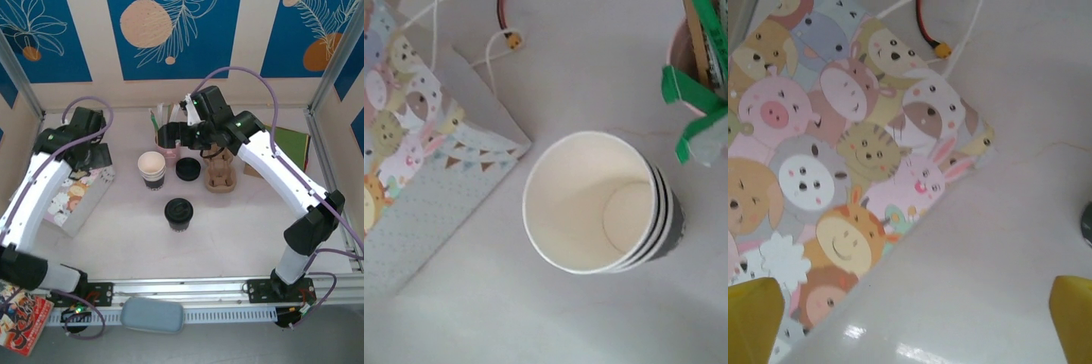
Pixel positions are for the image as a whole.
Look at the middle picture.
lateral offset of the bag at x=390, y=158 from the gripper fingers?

0.143 meters to the left

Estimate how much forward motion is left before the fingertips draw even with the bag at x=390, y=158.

0.295 meters

